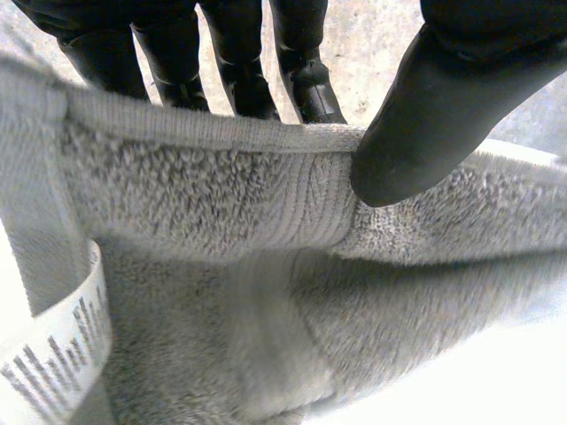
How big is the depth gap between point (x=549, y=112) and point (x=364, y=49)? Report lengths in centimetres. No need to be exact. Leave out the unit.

29

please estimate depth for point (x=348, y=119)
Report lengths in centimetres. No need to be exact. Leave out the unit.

74

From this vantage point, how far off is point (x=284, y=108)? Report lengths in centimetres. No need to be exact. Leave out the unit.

69

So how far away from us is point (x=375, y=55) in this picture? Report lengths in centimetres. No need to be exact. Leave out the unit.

71

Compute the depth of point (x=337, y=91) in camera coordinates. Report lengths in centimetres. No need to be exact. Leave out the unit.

71

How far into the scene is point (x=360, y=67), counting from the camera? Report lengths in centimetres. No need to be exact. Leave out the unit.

71

